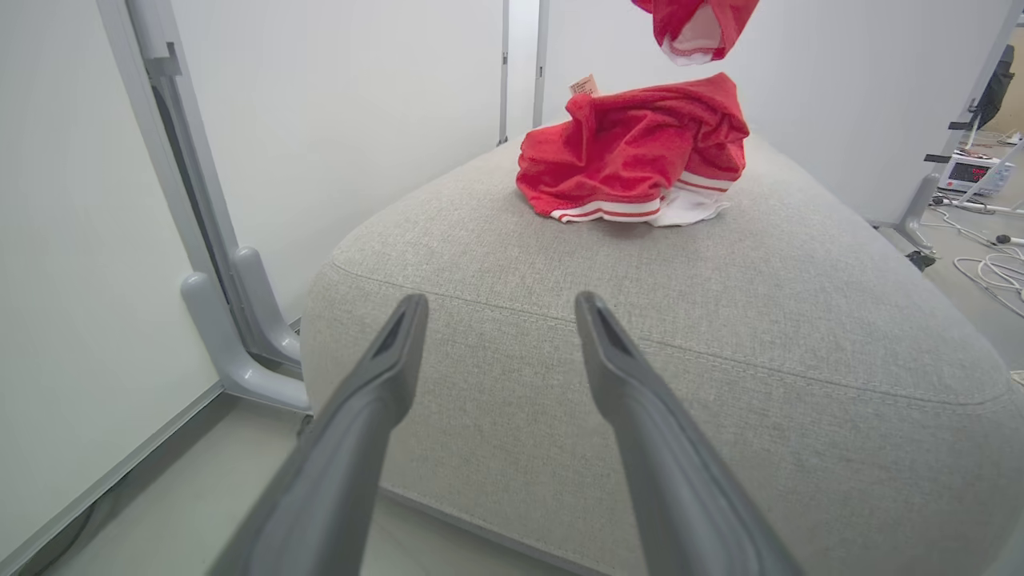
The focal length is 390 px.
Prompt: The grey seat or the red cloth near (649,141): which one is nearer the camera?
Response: The grey seat

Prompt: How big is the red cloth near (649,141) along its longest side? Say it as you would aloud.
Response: One hundred eighty-five millimetres

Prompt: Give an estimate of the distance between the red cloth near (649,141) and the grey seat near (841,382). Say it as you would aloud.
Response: Two hundred three millimetres

